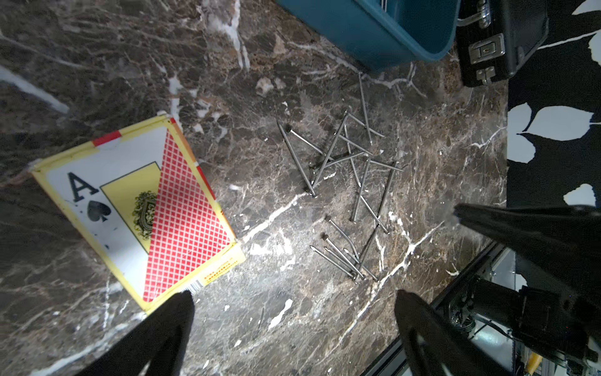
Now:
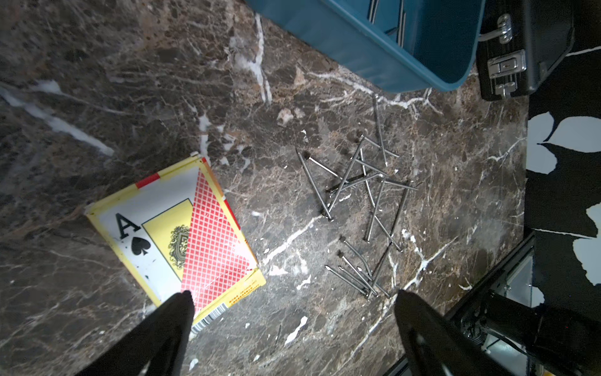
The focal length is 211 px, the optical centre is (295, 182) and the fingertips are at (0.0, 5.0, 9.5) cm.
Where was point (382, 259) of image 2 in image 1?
[369, 242]
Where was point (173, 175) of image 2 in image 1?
[136, 134]
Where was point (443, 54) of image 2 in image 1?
[425, 23]
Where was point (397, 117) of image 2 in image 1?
[381, 97]
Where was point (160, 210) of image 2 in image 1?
[122, 172]
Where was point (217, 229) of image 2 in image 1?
[189, 197]
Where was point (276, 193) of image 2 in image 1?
[256, 166]
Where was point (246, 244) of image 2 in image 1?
[224, 218]
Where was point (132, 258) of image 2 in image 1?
[88, 225]
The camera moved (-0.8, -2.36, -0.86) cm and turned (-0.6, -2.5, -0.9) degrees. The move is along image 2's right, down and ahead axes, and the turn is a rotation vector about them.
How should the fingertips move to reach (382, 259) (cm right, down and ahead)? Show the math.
In image 1: (369, 242)
Lens distortion: small
With the camera's turn undone = (369, 242) rotated by (0.6, 2.5, 0.9) degrees = (378, 242)
Parallax in y = 242 − 259 = -17 px
Pixels from centre = 242 − 182 = 60 px
Depth = (focal length × move down − pixels from centre × move ahead) ÷ parallax = (211 × (-2.36) − 60 × (-0.86)) ÷ (-17) = (-497.96 − (-51.6)) ÷ (-17) = -446.36 ÷ (-17) = 26.3 cm
Right of the camera ≈ 10.8 cm
Down from the camera ≈ 9.0 cm
Offset = (right, down, depth) − fingertips = (10.8, 9.0, 26.3) − (0.0, 5.0, 9.5) = (10.8, 4.0, 16.8) cm
Between the fingers? no
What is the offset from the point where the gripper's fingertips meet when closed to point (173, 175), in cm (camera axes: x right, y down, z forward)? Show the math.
In image 1: (136, 134)
Lens distortion: small
With the camera's turn undone = (136, 134) rotated by (0.6, 2.5, 0.9) degrees = (150, 131)
Parallax in y = 131 − 175 = -44 px
Pixels from centre = 131 − 182 = -51 px
Depth = (focal length × move down − pixels from centre × move ahead) ÷ parallax = (211 × (-2.36) − (-51) × (-0.86)) ÷ (-44) = (-497.96 − 43.86) ÷ (-44) = -541.82 ÷ (-44) = 12.3 cm
Right of the camera = (x − centre x) × depth ÷ focal length = (173 − 295) × 12.3 ÷ 211 = -7.1 cm
Down from the camera = (y − centre y) × depth ÷ focal length = (175 − 182) × 12.3 ÷ 211 = -0.4 cm
Offset = (right, down, depth) − fingertips = (-7.1, -0.4, 12.3) − (0.0, 5.0, 9.5) = (-7.1, -5.4, 2.8) cm
Between the fingers? no
